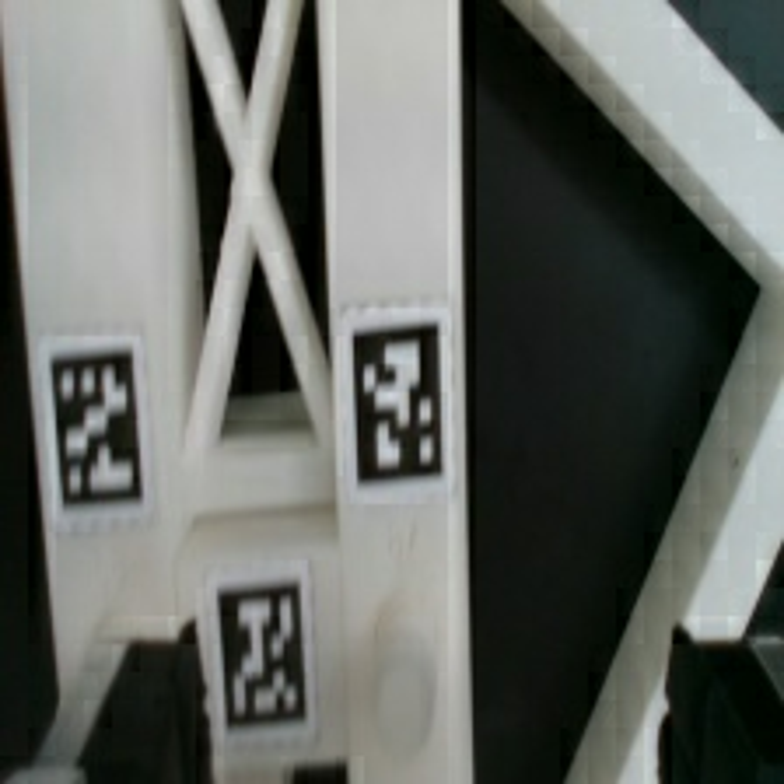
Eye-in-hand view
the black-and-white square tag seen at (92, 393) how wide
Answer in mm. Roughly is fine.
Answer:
24 mm
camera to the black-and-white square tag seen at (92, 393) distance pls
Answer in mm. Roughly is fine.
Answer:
131 mm
